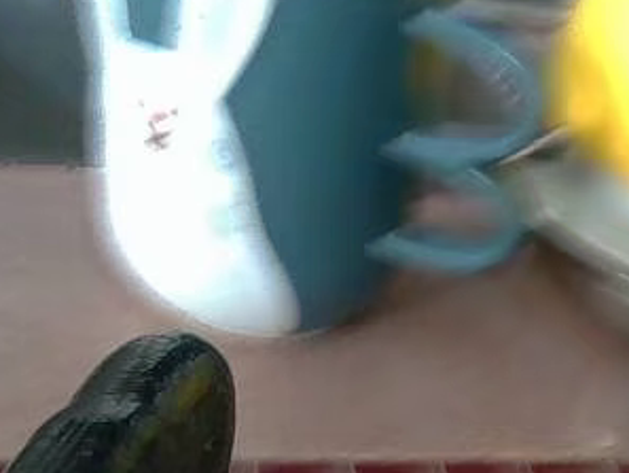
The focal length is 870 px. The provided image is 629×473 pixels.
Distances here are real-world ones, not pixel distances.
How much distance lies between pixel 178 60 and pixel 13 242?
0.099 m

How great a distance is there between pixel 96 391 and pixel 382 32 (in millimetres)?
111

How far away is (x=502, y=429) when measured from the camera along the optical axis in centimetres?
19.1

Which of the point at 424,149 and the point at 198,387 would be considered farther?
the point at 424,149

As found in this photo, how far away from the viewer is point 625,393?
0.678ft

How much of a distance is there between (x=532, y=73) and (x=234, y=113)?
6.2cm

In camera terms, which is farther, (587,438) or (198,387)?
(587,438)

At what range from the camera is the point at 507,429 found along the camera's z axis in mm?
191

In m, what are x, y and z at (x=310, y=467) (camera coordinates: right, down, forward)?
(-0.001, 0.049, 0.178)

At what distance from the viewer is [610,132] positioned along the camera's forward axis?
208mm

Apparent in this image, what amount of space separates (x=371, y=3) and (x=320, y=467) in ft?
0.311

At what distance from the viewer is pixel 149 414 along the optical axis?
7.9 cm

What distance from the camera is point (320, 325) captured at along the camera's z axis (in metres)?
0.213

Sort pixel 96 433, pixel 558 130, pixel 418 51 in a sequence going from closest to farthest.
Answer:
1. pixel 96 433
2. pixel 418 51
3. pixel 558 130

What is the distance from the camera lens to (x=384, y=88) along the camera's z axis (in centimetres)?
17.9

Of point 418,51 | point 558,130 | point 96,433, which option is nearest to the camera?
point 96,433

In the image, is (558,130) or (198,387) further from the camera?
(558,130)

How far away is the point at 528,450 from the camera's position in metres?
0.185

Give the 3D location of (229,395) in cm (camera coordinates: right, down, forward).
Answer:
(-1.0, 1.9, 10.1)

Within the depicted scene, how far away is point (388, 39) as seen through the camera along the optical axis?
174 millimetres

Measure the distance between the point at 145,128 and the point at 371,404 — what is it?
0.079 meters

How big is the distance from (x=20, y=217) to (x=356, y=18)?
0.140m

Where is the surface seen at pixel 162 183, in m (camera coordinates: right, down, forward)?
(-0.033, -0.011, 0.198)
